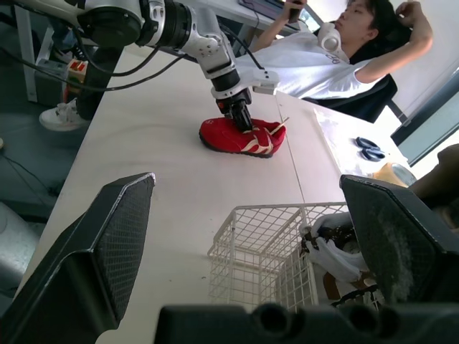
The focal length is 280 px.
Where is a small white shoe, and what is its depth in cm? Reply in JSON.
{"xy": [61, 118], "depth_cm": 105.8}
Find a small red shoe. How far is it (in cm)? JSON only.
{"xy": [220, 135], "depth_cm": 48.9}
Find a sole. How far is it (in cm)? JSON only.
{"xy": [204, 142], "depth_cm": 50.5}
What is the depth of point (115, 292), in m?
0.068
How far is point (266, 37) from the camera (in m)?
1.070
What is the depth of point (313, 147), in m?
0.636
